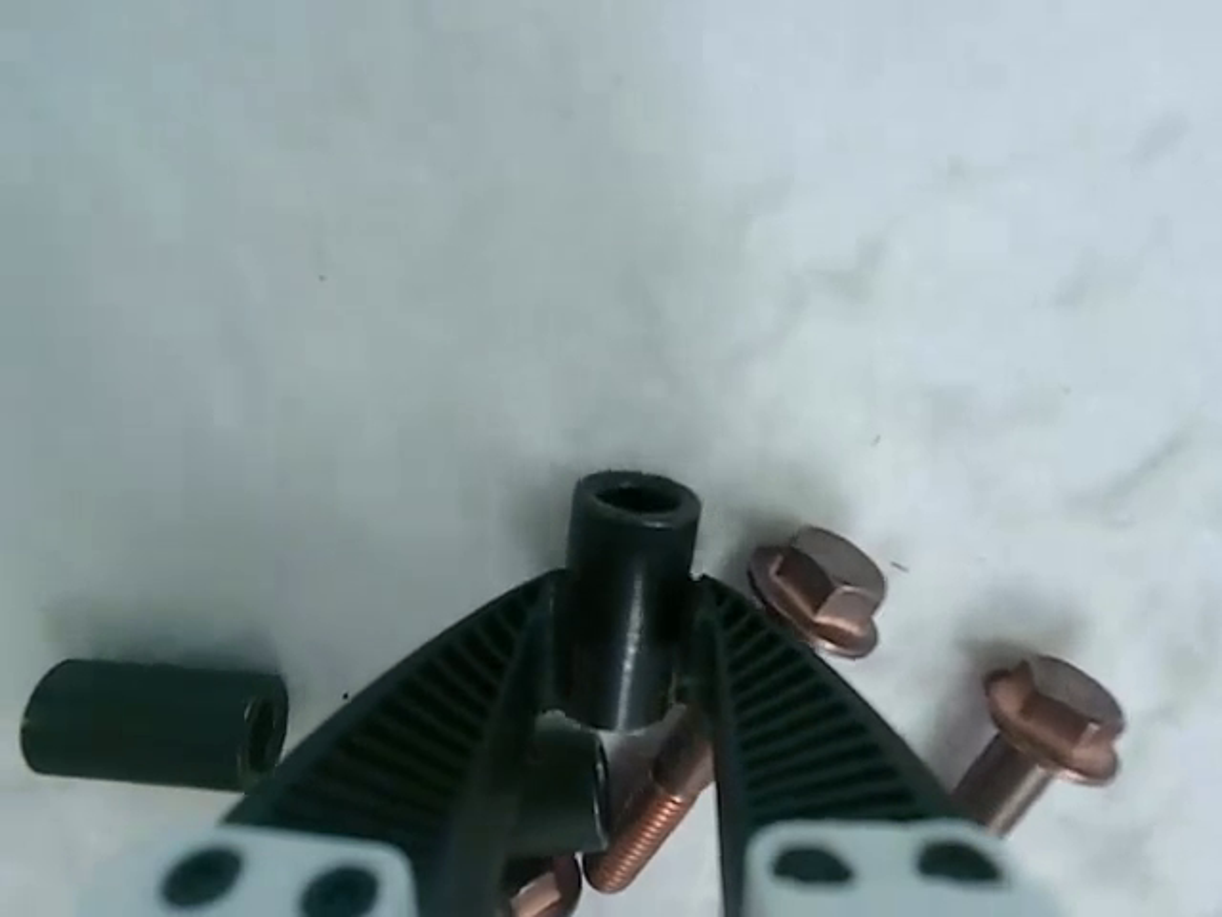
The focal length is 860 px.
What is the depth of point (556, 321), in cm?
11.1
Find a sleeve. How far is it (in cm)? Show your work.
Location: (634, 545)
Endpoints: (603, 729), (641, 472)
Apparent size = sqrt((641 - 603)^2 + (729 - 472)^2) = 260 px
Real size ≈ 3.6 cm
Distance = focal length * real size / apparent size = 860 * 3.6 / 260 = 11.9 cm
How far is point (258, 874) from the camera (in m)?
0.072
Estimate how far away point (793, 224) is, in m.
0.105
